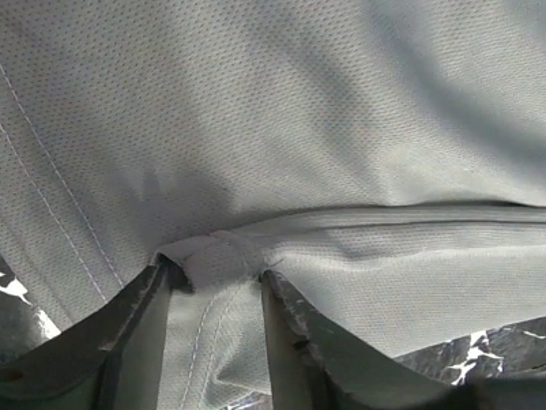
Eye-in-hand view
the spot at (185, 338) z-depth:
16.6 cm.
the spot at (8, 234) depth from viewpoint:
13.7 cm.
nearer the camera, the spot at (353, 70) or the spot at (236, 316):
The spot at (353, 70).
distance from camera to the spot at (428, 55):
15.1 cm.
